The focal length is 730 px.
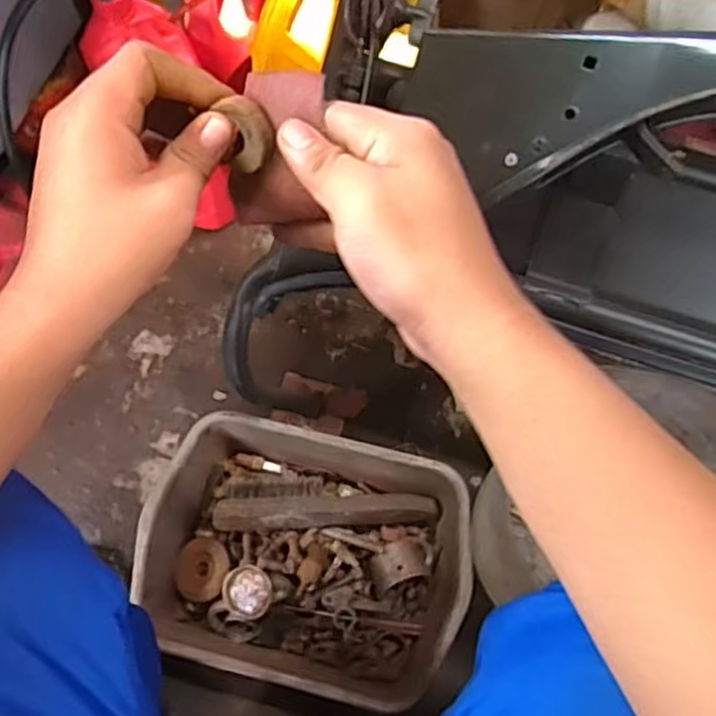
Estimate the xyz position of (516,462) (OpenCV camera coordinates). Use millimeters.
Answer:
(68, 45, 312)

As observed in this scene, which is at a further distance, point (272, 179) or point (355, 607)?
point (355, 607)

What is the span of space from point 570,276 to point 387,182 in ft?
1.281

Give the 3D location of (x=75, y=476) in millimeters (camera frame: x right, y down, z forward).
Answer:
(-356, 149, 902)

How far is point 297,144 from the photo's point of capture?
1.087 ft

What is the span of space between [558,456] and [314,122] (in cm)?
18.4

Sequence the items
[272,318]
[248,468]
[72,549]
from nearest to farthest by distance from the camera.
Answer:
[72,549]
[248,468]
[272,318]

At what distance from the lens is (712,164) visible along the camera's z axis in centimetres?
74.4

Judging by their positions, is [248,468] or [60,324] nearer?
[60,324]

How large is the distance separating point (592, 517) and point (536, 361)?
2.60 inches

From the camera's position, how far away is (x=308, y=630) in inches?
31.57

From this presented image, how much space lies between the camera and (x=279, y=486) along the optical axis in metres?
0.827

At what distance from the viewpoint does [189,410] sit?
37.13 inches

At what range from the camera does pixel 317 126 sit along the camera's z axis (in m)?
0.337

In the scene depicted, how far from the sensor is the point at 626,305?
0.639m

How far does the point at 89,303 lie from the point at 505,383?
0.185 m

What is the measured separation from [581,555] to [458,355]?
98 mm

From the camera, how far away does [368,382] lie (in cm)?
94.8

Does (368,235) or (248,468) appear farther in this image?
(248,468)

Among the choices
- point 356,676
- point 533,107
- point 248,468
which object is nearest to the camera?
point 533,107

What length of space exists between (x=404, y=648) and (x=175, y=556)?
0.911 ft

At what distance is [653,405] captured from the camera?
0.730 m

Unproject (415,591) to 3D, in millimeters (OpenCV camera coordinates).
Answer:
(65, 265, 815)
